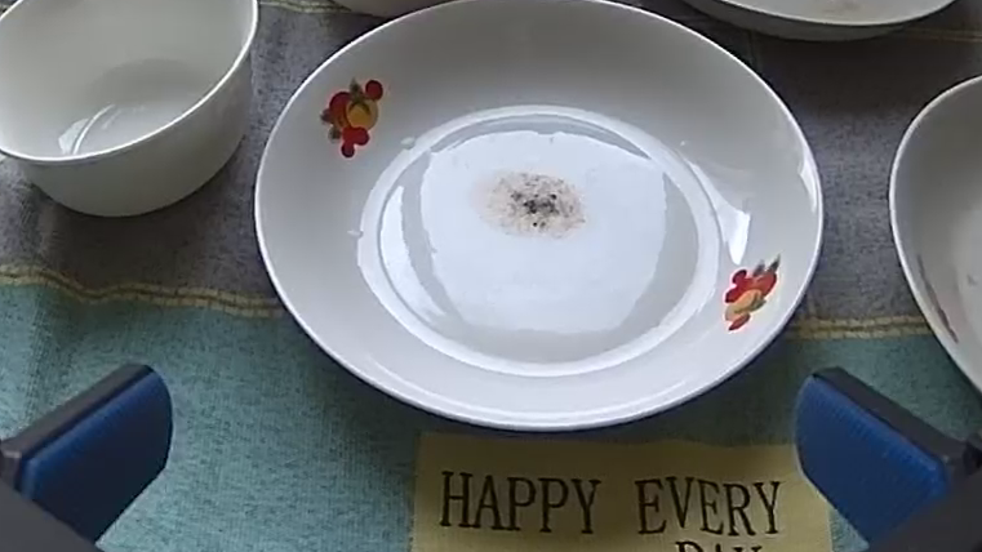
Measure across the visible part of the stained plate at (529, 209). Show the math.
Actual span ≈ 18.0 cm
Opposite edges: (256, 212), (820, 212)
Apparent span = 820 − 256 = 564 px
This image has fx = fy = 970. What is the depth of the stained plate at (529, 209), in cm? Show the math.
Depth = focal length × actual span / apparent span = 970 × 18.0 / 564 = 31.0 cm
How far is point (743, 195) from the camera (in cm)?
32.3
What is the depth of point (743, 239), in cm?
31.2
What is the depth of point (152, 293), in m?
0.310
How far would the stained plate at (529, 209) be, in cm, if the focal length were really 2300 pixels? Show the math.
Depth = focal length × actual span / apparent span = 2300 × 18.0 / 564 = 73.4 cm
